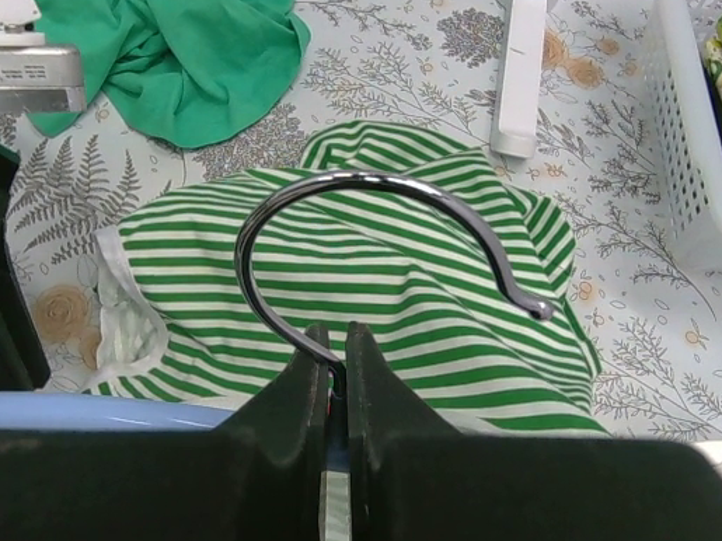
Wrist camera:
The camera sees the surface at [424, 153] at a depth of fifteen inches.
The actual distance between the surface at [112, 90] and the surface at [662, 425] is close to eighteen inches.
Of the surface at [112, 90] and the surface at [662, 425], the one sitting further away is the surface at [112, 90].
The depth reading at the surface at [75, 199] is fifteen inches.
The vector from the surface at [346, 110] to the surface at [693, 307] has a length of eleven inches.
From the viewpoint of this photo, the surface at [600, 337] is fifteen inches away.
